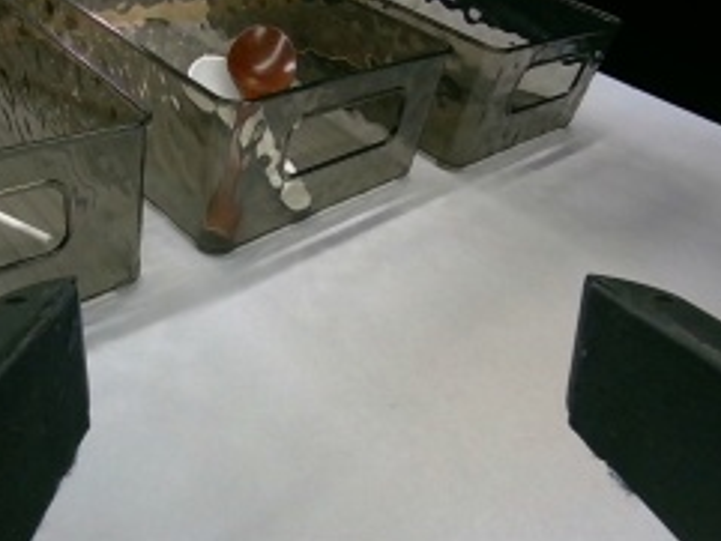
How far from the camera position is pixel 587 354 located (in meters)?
0.098

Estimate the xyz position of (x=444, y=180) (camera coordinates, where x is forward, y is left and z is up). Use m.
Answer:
(0.391, -0.048, 0.053)

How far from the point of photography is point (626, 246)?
1.244 ft

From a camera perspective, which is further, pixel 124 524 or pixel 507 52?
pixel 507 52

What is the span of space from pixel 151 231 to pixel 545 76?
10.44 inches

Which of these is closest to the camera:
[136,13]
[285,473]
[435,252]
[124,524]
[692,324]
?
[692,324]

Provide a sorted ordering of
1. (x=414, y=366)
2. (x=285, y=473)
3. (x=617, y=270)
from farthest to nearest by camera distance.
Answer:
(x=617, y=270)
(x=414, y=366)
(x=285, y=473)

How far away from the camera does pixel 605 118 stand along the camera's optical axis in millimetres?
522

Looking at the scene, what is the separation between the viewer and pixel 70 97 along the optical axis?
0.260 metres

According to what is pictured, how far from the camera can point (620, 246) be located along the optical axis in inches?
14.88

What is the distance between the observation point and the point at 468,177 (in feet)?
1.319

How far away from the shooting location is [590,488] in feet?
0.793

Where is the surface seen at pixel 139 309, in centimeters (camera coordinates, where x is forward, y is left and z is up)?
(25.2, 8.9, -1.6)

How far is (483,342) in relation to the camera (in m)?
0.289

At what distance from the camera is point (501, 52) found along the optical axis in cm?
35.9

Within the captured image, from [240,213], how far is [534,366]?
141 mm

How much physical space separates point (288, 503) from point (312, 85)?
0.163m

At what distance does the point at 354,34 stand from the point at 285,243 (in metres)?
0.154

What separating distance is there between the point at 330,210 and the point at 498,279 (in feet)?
0.296

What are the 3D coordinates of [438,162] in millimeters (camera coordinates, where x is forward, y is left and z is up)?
(405, -46, 66)

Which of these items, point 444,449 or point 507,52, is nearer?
point 444,449

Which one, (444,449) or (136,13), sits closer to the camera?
(444,449)

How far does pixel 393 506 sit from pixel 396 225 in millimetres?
164
